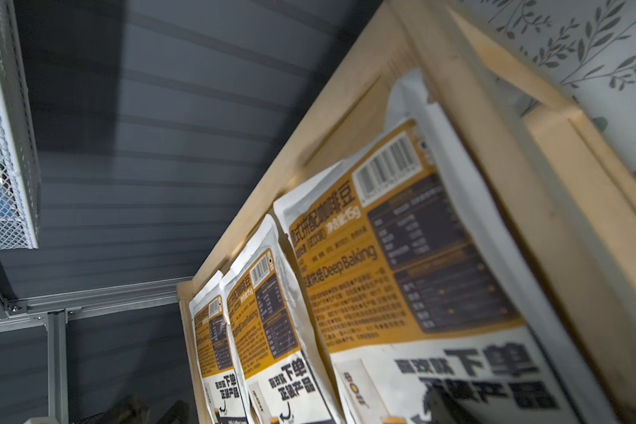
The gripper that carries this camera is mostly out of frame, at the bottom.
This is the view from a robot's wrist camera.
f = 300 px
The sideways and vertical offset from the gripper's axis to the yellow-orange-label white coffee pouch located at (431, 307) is 4.5 centimeters to the right and 2.8 centimeters up.
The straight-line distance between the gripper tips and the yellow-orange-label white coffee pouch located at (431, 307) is 5.5 centimeters.
